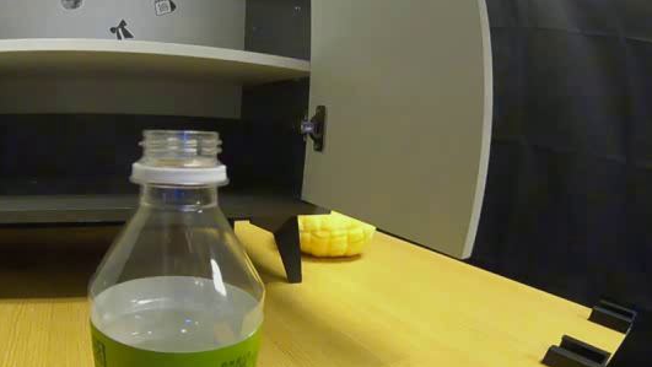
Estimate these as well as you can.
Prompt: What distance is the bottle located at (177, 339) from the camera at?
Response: Roughly 105 millimetres.

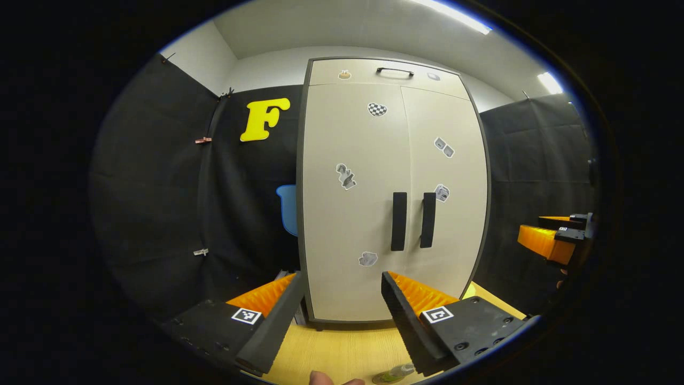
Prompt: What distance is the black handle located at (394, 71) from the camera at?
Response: Roughly 375 millimetres.

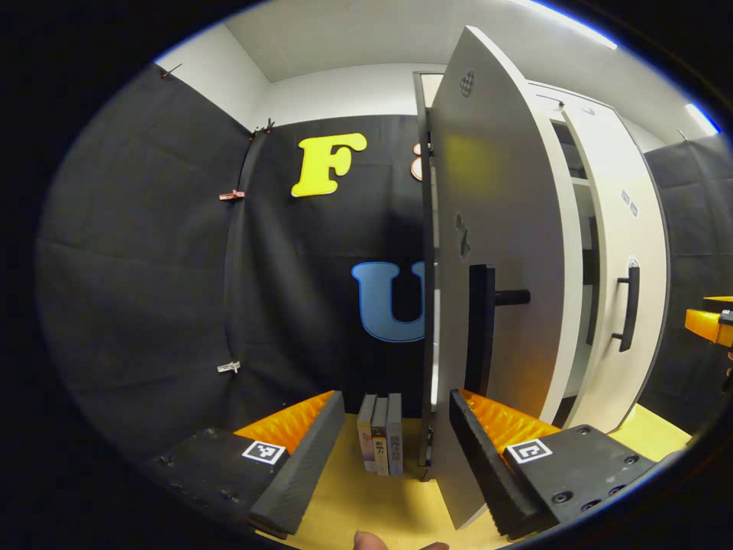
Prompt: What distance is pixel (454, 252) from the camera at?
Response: Roughly 279 millimetres.

